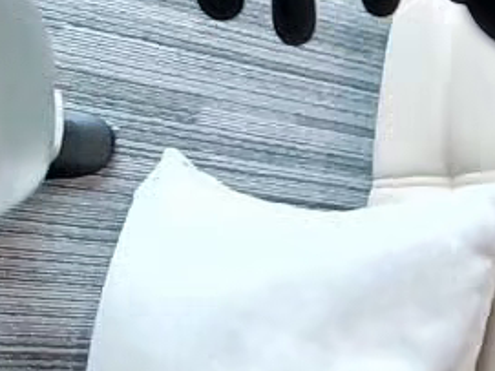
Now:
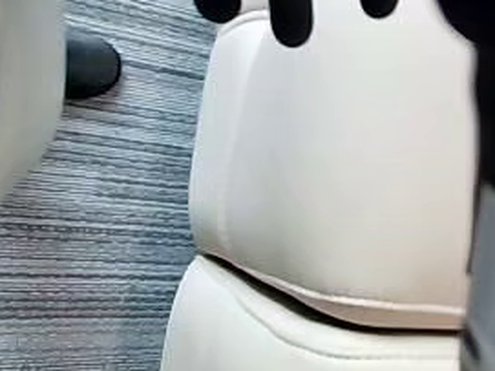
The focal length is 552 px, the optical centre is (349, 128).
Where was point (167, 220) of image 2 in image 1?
hidden
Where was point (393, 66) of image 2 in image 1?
out of view
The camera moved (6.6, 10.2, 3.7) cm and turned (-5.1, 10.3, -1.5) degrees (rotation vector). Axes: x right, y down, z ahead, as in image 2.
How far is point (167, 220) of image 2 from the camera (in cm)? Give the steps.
Match in image 1: hidden, so can't triangulate
Depth by eye ≈ 61.5 cm
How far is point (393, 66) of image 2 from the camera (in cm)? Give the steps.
Match in image 1: out of view, so can't triangulate
Depth by eye ≈ 30.0 cm
